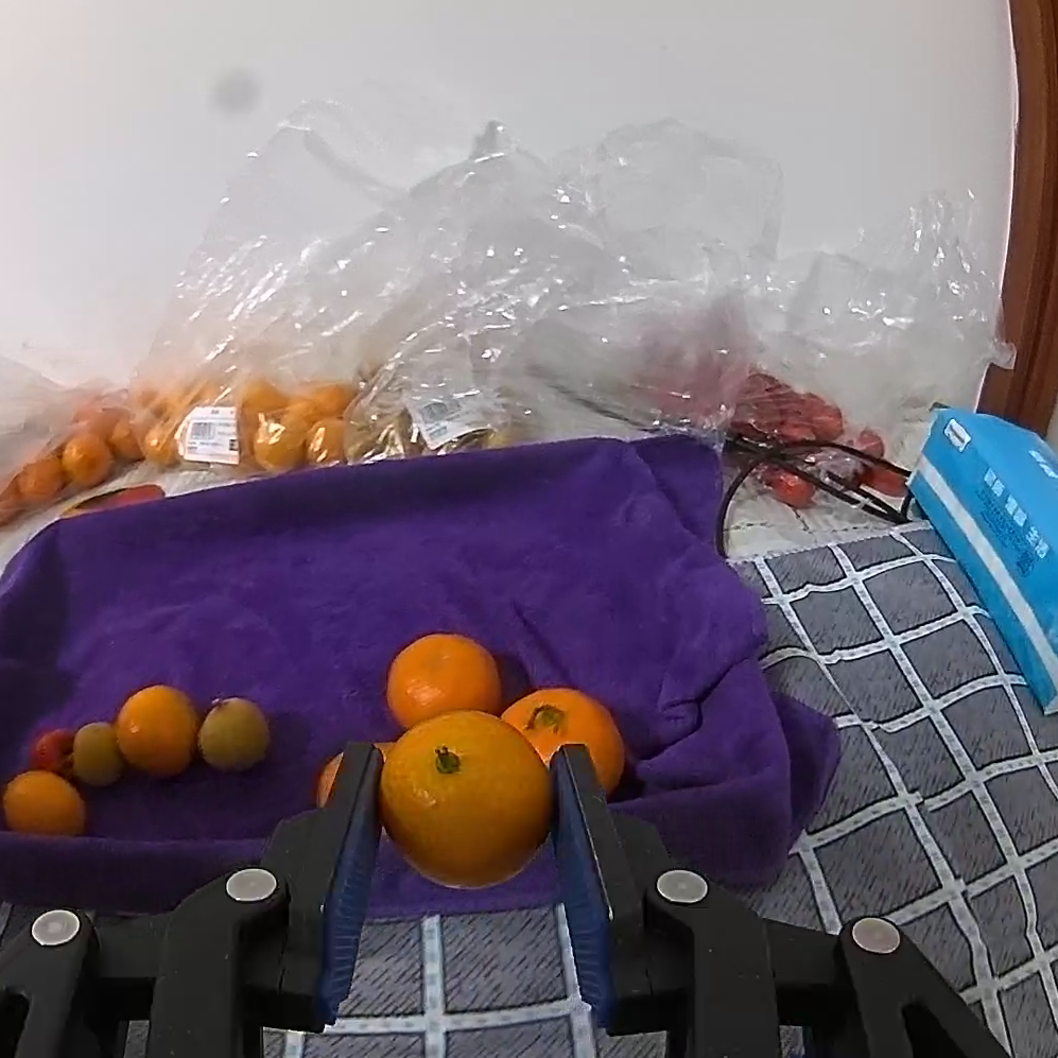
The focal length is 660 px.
Question: width of the tangerine at pixel (x=463, y=795)? A rough figure will do. Tell me briefly.
Answer: In reality, the tangerine at pixel (x=463, y=795) is 1 in wide.

Question: What's the distance from my viewpoint to the towel? A rough figure will do. Tell me briefly.
Answer: The towel is at a depth of 12 in.

Question: need distance the tangerine at pixel (x=463, y=795) to the blue tissue pack at pixel (x=975, y=484)
A rough figure will do. Use a full sentence.
Answer: distance from the tangerine at pixel (x=463, y=795) to the blue tissue pack at pixel (x=975, y=484) is roughly 12 in

Question: Need to know the nearer one: the blue tissue pack or the tangerine at pixel (x=463, y=795). Use a full sentence.
Answer: Comparing the blue tissue pack and the tangerine at pixel (x=463, y=795), the smaller distance from the camera belongs to the tangerine.

